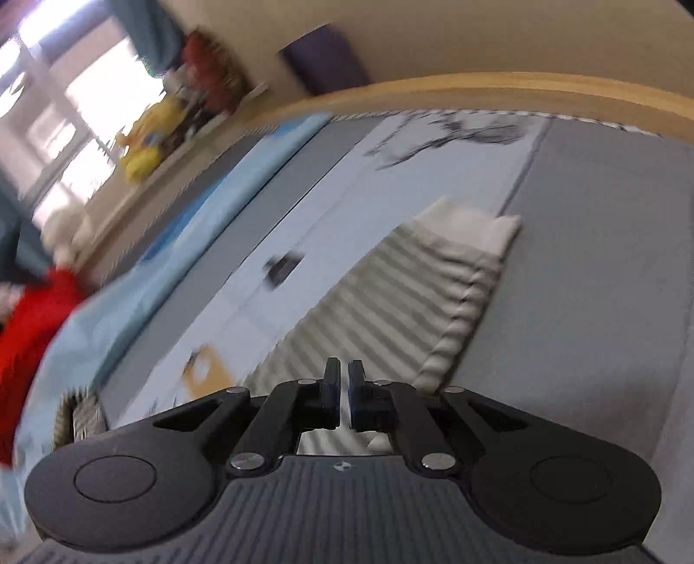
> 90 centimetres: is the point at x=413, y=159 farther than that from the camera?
No.
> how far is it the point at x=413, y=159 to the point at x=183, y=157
96.3 centimetres.
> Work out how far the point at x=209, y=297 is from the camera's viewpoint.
46.9 centimetres.
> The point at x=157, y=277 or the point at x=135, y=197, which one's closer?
The point at x=157, y=277.
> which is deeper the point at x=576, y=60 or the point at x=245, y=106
The point at x=245, y=106.
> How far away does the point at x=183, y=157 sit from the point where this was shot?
102.0 centimetres.
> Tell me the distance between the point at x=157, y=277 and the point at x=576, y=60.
104.1 centimetres.
